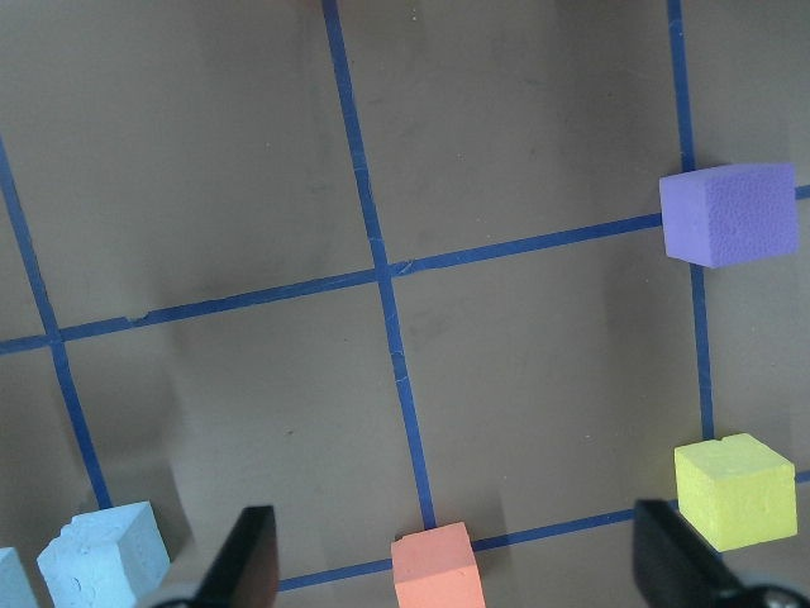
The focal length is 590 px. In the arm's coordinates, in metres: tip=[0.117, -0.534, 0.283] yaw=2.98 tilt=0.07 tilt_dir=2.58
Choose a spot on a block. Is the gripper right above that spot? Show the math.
Block: at (735, 481)
Where the gripper would land: (401, 329)
Error right in the picture: about 0.236 m
Error up in the picture: about -0.110 m
Picture right, in the arm's axes = (cos(yaw), sin(yaw)) = (cos(2.98), sin(2.98)) = (-0.987, 0.161)
Picture up, in the arm's axes = (-sin(yaw), cos(yaw)) = (-0.161, -0.987)
Move = error right * picture right + error up * picture up = 0.236 * (-0.987, 0.161) + (-0.110) * (-0.161, -0.987) = (-0.215, 0.147) m
Goal = tip + move = (0.117, -0.534) + (-0.215, 0.147) = (-0.098, -0.387) m
Length of the move = sqrt((-0.215)^2 + 0.147^2) = 0.260 m
Lined up (within 0.02 m)? 0.260 >= 0.02, so no
